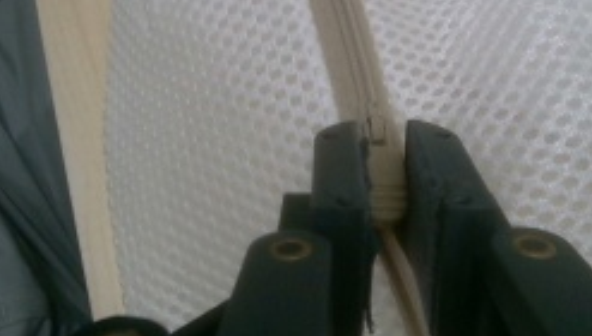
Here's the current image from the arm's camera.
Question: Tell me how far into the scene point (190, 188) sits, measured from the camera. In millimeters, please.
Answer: 138 mm, roughly.

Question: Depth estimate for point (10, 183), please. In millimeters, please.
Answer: Estimated at 258 mm.

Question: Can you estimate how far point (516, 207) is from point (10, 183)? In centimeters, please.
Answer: It's about 23.5 cm.

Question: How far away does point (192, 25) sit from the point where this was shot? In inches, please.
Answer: Looks like 5.6 in.

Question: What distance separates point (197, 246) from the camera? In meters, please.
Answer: Looks like 0.134 m.

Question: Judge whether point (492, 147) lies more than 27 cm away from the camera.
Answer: no

